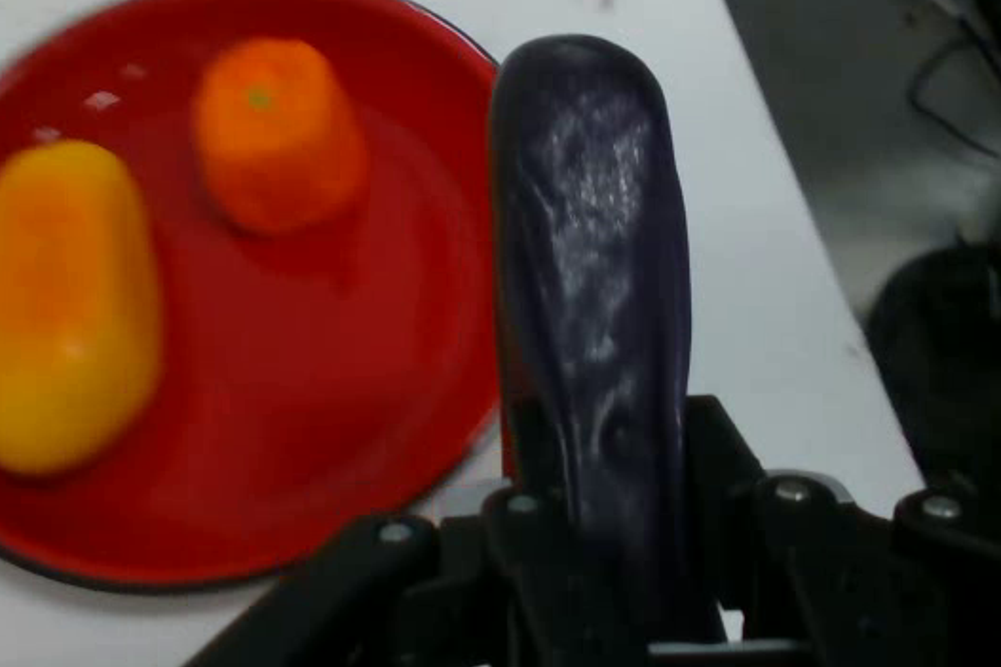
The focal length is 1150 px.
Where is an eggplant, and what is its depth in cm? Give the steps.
Pixel: (585, 189)
Opposite edges: (501, 348), (690, 333)
Span in the image = √((690 - 501)² + (348 - 333)²) = 190 px
True span ≈ 3.0 cm
Depth = focal length · true span / span in the image = 1150 · 3.0 / 190 = 18.2 cm
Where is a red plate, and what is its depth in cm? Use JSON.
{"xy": [327, 388], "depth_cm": 41.4}
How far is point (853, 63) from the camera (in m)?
1.117
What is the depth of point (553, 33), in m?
0.488
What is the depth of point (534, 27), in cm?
49.1
